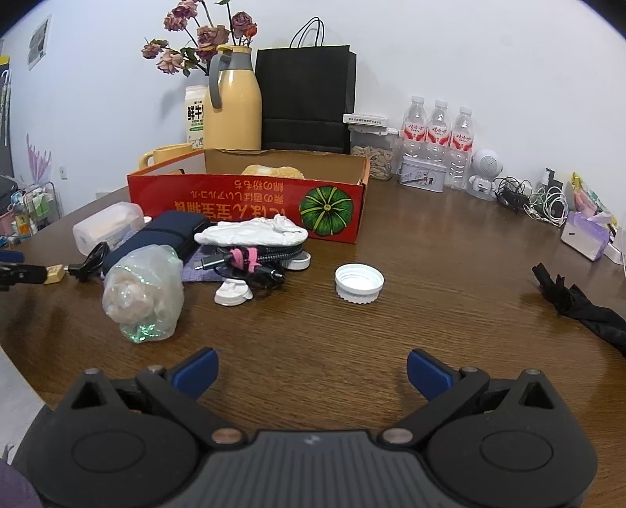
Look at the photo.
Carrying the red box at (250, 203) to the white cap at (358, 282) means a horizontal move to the right in the frame.
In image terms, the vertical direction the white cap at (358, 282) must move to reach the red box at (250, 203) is up.
